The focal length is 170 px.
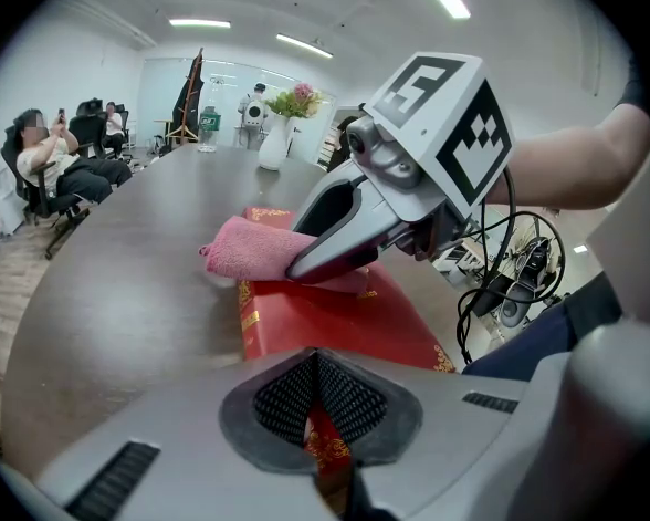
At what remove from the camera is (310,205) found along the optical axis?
157mm

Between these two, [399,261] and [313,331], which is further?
[399,261]

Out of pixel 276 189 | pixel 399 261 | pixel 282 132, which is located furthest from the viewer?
pixel 282 132

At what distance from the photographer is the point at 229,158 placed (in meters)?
0.554

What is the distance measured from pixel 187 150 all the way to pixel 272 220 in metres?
0.723

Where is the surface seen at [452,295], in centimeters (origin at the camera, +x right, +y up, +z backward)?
(32.3, -8.7, -36.1)

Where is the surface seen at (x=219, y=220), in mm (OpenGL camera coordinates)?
(-176, 68, -247)

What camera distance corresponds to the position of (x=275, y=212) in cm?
22.5

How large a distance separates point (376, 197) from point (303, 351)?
113 millimetres

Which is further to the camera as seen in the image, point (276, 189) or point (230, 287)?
point (276, 189)

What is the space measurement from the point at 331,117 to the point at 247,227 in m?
5.804

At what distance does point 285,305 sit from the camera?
128 millimetres

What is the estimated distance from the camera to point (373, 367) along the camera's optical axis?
0.078 metres

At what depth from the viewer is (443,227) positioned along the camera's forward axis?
9.7 centimetres

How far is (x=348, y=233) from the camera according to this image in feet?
0.375

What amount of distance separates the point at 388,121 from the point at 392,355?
0.171 m

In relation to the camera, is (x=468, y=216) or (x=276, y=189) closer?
(x=468, y=216)

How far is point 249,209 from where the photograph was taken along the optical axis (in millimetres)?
207

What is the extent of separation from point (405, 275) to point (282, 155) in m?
0.591

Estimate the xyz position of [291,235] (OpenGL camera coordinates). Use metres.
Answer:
(-0.029, 0.022, -0.139)

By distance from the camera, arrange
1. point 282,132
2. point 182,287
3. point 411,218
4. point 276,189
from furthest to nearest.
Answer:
point 282,132, point 276,189, point 182,287, point 411,218

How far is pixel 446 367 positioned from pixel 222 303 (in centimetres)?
23.0

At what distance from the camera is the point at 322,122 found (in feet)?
13.732
